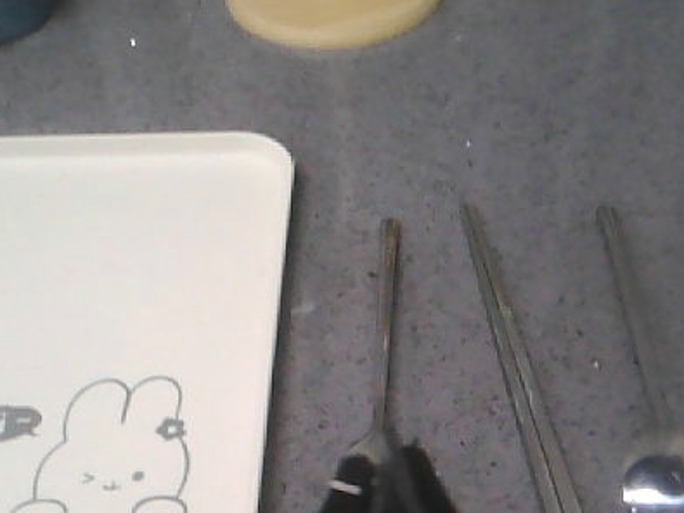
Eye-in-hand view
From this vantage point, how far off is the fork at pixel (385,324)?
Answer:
0.386 meters.
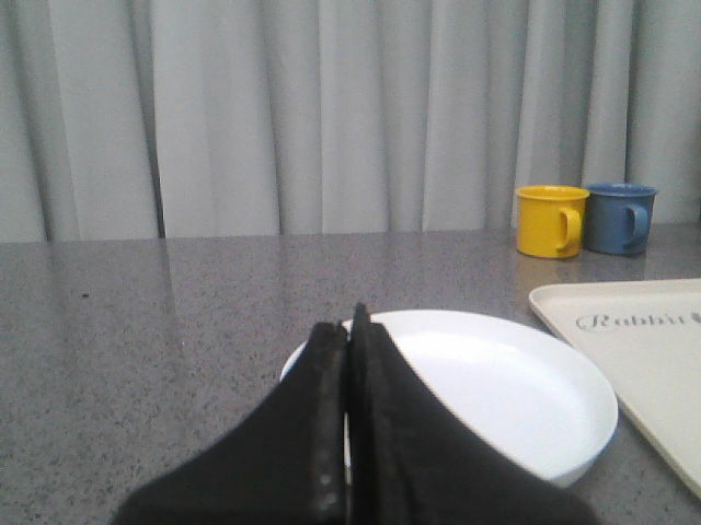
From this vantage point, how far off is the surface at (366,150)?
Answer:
0.687 meters.
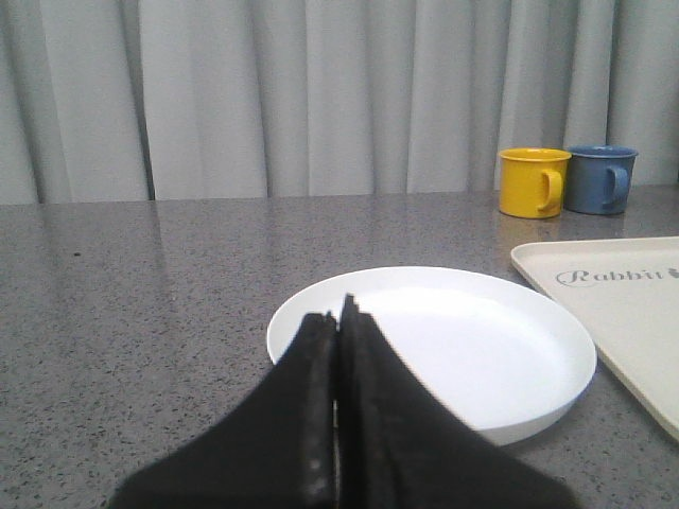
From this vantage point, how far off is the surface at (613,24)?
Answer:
0.674 meters.
